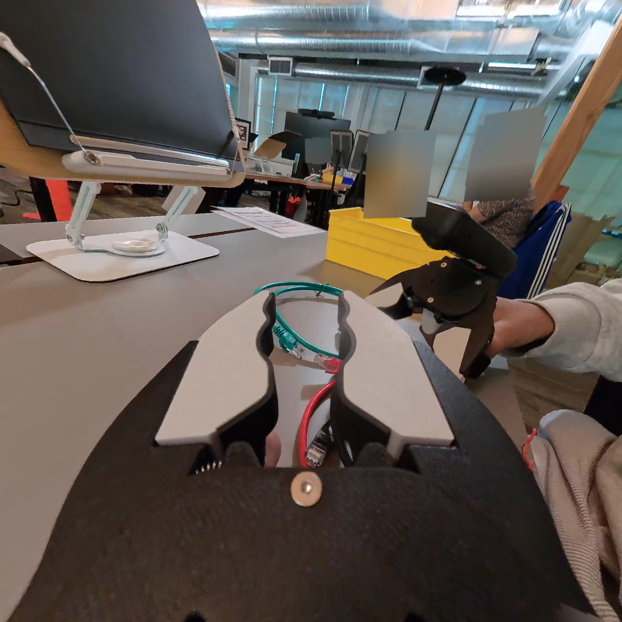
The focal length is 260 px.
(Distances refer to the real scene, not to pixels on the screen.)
Straight-line distance, pixel 413,291 to pixel 17,128: 0.388 m.
Pixel 60,377 sits 0.199 m from the camera.
The z-distance from the camera to pixel 458,615 is 0.037 m.
From the viewpoint of this photo, pixel 215,17 is 4.654 m away.
Depth-wise, of pixel 37,575 and pixel 413,291, the nearer is pixel 37,575.
